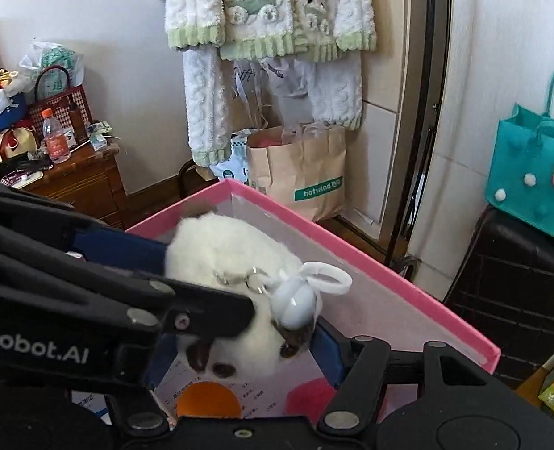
- Say the depth of the paper bag at pixel (301, 172). Use cm. Round it.
- 102 centimetres
- I need to know if the black suitcase at pixel (515, 292) is closer than 40 centimetres to the camera. Answer yes or no.
- No
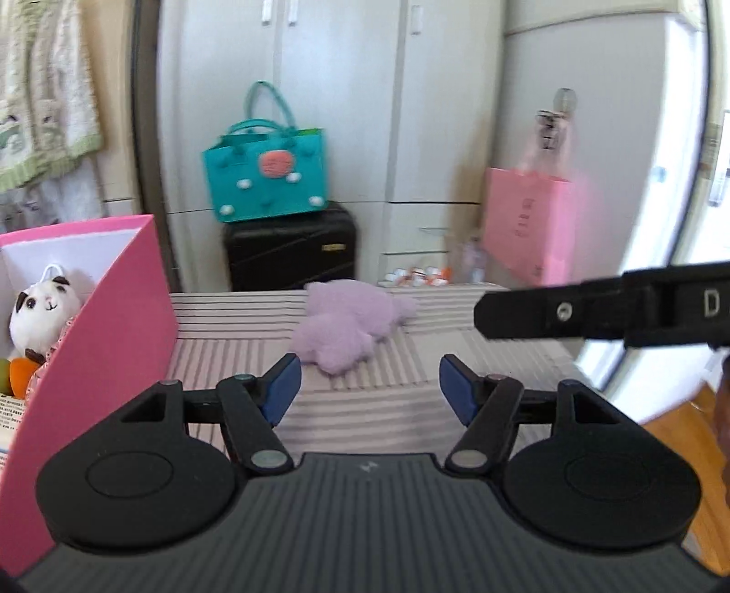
- Say the depth of the purple plush toy at pixel (351, 324). Use cm. Round it.
- 26 centimetres
- I need to know if the spot at pixel (207, 99) is closer than 30 centimetres to the camera. Answer yes or no.
- No
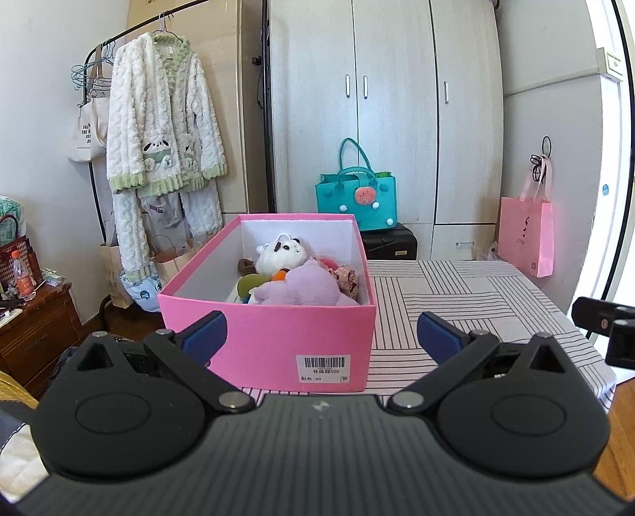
- Say the depth of the pink box at pixel (274, 337). Use cm. Round it.
- 25 centimetres
- I need to know if the striped tabletop at pixel (468, 301) is closer than 70 centimetres to the camera. Answer yes or no.
- Yes
